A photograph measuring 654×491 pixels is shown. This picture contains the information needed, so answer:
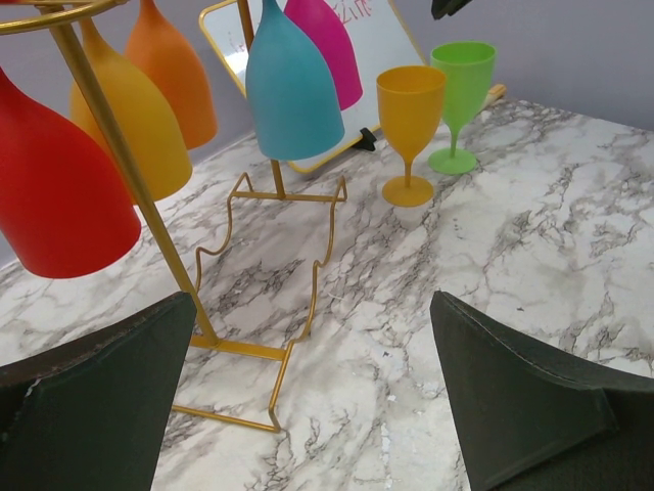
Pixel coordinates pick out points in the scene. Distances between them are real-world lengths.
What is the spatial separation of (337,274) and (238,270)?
129 mm

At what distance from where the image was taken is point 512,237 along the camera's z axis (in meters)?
0.501

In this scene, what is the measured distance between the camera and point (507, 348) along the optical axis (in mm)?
90

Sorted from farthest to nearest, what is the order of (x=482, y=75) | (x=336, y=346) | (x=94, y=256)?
(x=482, y=75) > (x=336, y=346) > (x=94, y=256)

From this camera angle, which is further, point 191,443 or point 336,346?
point 336,346

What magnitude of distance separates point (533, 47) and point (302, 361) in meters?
0.692

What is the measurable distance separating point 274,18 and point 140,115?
5.03 inches

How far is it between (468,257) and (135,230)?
0.367m

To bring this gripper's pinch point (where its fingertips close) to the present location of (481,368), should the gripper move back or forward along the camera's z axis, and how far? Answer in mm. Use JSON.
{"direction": "back", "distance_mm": 47}

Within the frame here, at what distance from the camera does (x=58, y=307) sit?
50.3 centimetres

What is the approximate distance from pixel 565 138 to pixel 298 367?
1.862 ft

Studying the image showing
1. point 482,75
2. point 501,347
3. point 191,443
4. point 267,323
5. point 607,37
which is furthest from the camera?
point 607,37

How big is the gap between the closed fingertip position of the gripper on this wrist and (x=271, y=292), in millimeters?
341

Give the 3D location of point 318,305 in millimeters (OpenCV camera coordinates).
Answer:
(-14, 63, 461)

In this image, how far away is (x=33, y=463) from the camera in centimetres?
6.9

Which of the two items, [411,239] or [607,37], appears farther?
[607,37]

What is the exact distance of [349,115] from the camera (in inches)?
26.23

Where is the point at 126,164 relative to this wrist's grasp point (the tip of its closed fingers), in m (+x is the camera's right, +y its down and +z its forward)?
(-0.119, -0.072, 0.096)

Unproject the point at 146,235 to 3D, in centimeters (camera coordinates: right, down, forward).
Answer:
(-27.1, -2.2, 58.8)

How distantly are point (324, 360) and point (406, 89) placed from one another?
0.357 metres

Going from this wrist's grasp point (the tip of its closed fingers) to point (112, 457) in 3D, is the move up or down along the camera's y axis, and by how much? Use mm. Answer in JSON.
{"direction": "down", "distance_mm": 30}

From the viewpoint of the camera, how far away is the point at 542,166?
1.975 feet

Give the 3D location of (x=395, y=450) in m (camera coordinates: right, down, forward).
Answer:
(0.056, 0.170, 0.339)

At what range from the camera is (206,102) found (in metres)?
0.383

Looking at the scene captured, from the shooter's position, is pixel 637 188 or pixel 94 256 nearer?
pixel 94 256

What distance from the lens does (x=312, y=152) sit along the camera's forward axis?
0.360 m

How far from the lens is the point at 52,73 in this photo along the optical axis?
0.523 meters
